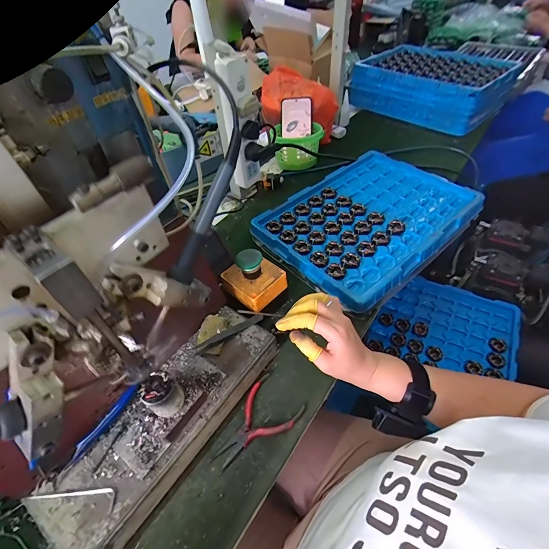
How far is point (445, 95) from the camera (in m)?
0.883
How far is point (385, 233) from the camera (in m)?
0.587
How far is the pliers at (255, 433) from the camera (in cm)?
38.9
